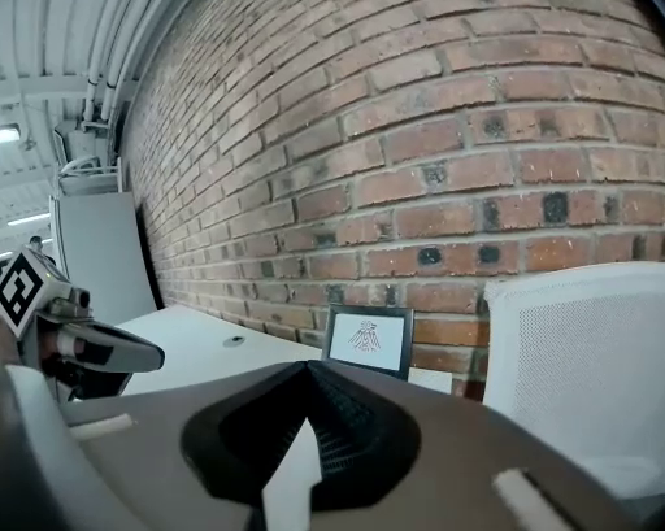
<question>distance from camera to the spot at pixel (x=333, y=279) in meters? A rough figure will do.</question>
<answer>about 0.37 m</answer>
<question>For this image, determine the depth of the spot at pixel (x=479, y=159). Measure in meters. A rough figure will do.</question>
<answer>about 0.22 m</answer>
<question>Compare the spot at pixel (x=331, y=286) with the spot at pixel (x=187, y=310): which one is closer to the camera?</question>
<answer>the spot at pixel (x=331, y=286)</answer>
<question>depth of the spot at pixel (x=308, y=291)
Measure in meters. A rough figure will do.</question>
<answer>about 0.41 m</answer>
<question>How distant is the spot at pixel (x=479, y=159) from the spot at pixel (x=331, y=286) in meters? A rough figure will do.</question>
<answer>about 0.32 m</answer>
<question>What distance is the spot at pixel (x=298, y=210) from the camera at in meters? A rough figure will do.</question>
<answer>about 0.37 m</answer>
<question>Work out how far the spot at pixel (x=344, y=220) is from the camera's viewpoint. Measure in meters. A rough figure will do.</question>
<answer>about 0.33 m</answer>
